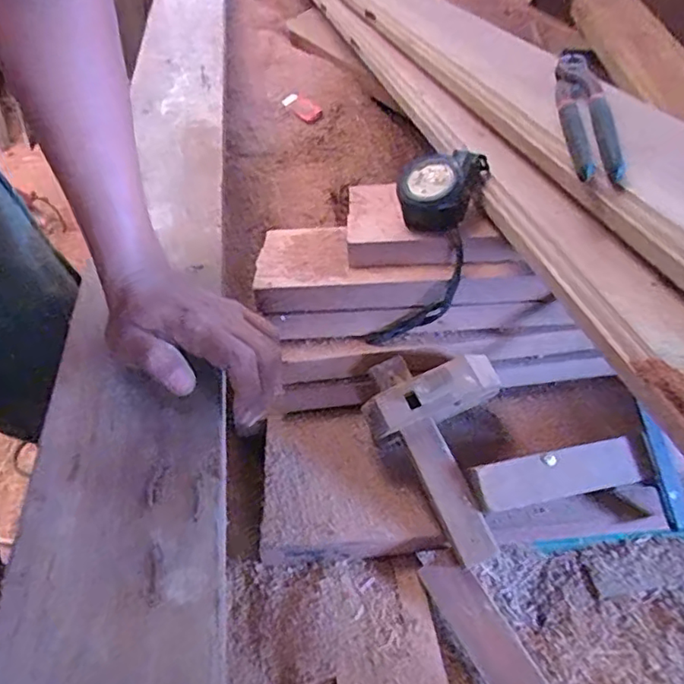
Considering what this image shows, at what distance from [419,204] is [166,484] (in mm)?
279

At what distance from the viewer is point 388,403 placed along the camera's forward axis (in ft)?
1.462

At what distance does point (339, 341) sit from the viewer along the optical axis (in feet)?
1.661

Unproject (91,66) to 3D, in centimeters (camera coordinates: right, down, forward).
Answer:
(-16.7, -18.4, 39.4)

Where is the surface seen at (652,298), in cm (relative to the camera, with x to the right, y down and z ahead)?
(18.0, -2.5, 34.3)

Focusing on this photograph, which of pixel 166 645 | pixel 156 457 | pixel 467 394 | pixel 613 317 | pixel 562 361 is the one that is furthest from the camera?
pixel 562 361

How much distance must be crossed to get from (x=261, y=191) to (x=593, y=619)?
2.259ft

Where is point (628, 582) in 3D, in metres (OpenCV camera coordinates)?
(0.241, 0.202, 0.497)

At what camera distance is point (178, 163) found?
0.630m

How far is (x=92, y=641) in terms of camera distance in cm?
29.8

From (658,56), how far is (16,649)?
1196 mm

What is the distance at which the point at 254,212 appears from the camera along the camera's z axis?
846 millimetres

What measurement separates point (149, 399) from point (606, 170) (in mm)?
340

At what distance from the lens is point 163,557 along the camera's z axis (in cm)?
33.4

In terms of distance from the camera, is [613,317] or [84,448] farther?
[84,448]

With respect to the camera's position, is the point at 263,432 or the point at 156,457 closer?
the point at 156,457

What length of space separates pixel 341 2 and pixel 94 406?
966 mm

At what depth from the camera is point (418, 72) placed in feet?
2.257

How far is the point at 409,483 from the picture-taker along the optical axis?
1.541 feet

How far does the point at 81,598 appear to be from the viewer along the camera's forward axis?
1.026ft

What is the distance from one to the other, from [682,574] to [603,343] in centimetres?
29.6

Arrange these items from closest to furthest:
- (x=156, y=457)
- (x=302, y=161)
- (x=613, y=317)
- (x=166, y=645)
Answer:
(x=166, y=645) → (x=613, y=317) → (x=156, y=457) → (x=302, y=161)

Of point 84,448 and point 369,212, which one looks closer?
point 84,448
